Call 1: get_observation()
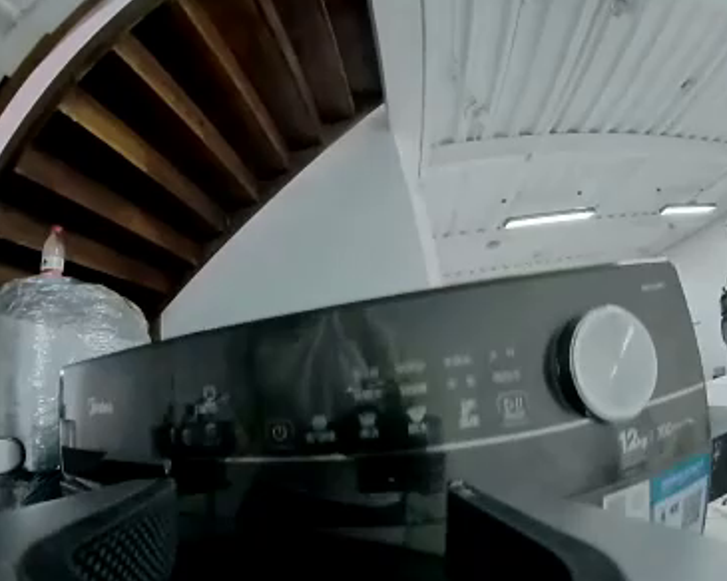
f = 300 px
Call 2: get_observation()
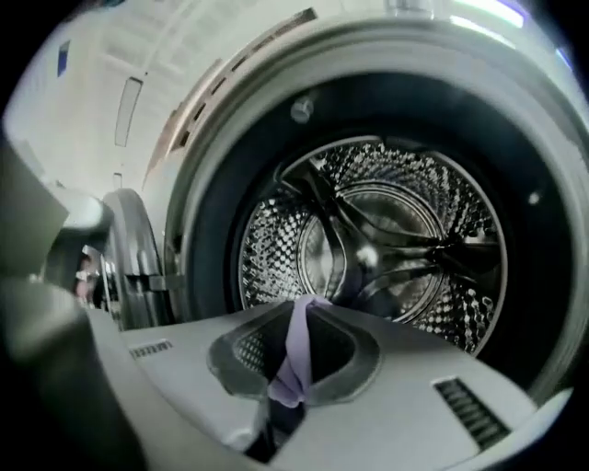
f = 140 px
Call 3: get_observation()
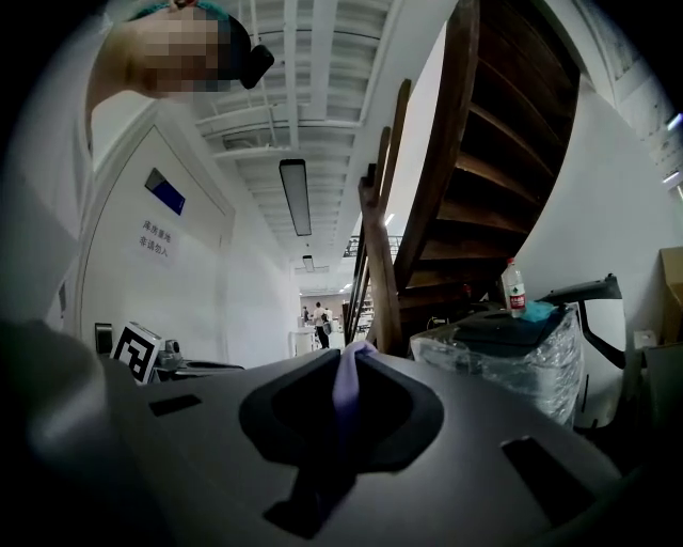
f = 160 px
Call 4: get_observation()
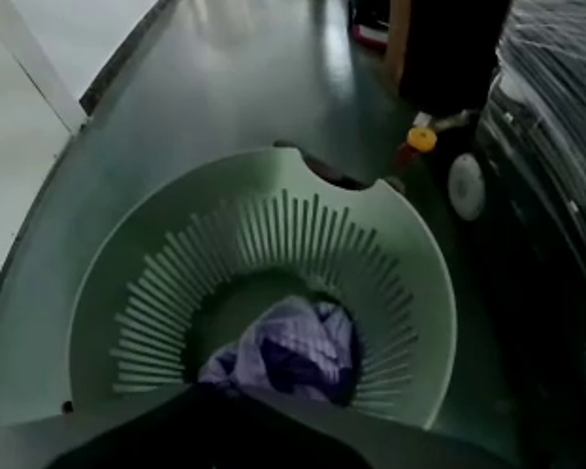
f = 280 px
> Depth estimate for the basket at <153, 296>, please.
0.34 m
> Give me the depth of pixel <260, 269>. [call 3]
2.00 m
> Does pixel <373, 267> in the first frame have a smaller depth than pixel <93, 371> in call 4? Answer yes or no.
No
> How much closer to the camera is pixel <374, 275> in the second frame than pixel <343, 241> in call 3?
2.47 m
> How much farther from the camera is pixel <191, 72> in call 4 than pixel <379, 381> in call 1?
0.87 m
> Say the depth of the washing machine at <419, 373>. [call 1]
0.17 m
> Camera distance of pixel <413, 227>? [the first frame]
1.77 m
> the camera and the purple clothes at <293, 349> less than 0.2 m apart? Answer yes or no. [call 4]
No
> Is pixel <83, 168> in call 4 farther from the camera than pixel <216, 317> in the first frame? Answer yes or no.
No
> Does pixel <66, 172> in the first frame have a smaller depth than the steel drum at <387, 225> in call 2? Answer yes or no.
No
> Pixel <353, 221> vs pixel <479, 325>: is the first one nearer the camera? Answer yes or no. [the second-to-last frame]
No
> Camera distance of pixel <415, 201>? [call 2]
0.38 m
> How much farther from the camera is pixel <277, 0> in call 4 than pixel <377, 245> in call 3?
0.27 m
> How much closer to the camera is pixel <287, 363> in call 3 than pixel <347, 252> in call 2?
0.42 m
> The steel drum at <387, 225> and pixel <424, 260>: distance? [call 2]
0.17 m
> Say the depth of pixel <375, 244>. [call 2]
0.45 m
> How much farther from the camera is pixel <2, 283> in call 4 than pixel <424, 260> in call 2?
0.18 m
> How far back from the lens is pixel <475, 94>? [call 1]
2.04 m
